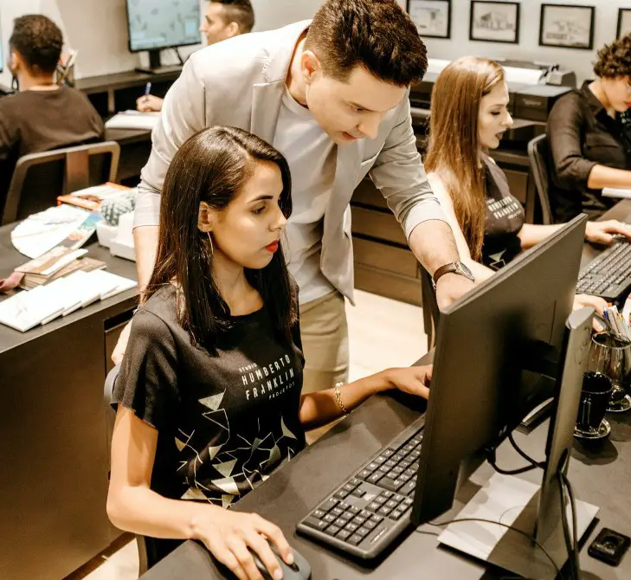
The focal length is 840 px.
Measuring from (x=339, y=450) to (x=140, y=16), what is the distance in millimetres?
4011

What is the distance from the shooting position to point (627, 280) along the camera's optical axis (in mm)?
2305

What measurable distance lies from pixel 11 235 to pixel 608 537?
202 cm

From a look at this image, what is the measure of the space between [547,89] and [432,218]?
87.6 inches

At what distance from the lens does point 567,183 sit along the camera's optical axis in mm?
3285

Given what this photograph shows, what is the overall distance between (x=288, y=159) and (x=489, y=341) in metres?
0.91

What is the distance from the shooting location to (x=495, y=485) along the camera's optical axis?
1.34 metres

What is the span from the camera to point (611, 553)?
1.19 meters

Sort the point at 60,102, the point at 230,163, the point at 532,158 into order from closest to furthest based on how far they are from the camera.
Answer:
the point at 230,163
the point at 532,158
the point at 60,102

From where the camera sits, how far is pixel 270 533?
1.14 metres

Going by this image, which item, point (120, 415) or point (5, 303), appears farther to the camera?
point (5, 303)

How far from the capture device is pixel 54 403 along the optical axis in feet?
6.98

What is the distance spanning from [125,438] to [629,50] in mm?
2752

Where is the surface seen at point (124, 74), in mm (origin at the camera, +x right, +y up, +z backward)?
(-1143, 1285, -4996)

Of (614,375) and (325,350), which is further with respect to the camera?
(325,350)

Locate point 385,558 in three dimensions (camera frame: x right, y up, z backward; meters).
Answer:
(0.10, -0.38, -1.18)

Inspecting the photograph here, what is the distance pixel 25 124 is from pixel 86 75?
1393mm

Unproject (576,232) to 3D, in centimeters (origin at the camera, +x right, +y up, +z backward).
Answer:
(40, 9, -129)

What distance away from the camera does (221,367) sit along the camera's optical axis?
4.71 feet

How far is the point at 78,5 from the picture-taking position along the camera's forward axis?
15.6ft

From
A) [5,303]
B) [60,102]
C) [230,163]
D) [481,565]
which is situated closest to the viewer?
[481,565]

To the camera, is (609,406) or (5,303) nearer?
(609,406)

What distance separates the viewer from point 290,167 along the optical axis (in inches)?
74.0
